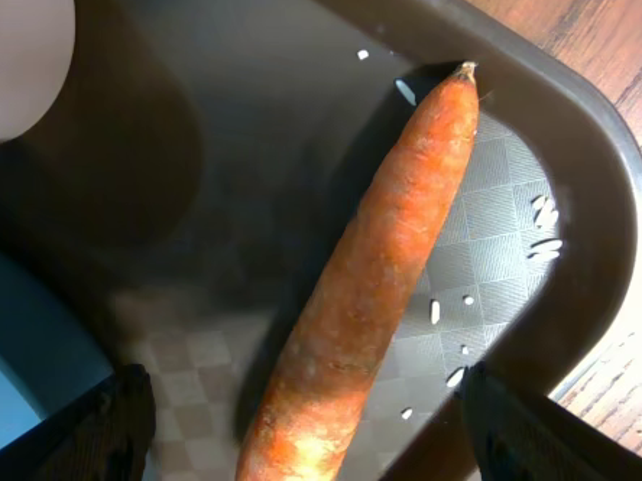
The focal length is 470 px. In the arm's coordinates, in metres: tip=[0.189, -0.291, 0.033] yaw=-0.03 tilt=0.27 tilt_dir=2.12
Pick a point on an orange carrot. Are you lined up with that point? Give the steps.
Orange carrot: pixel (321, 380)
Going straight down, the gripper lands at: (311, 346)
Error right in the image ~ 0.003 m
Error up in the image ~ -0.008 m
Image right, in the arm's axes = (cos(yaw), sin(yaw)) = (cos(-0.03), sin(-0.03)) = (1.000, -0.030)
Image up, in the arm's axes = (-sin(yaw), cos(yaw)) = (0.030, 1.000)
Move = error right * image right + error up * image up = 0.003 * (1.000, -0.030) + (-0.008) * (0.030, 1.000) = (0.003, -0.008) m
Target = tip + move = (0.189, -0.291) + (0.003, -0.008) = (0.192, -0.299) m
Length of the move = sqrt(0.003**2 + (-0.008)**2) = 0.009 m
Lined up (within 0.02 m)? 0.009 < 0.02, so yes
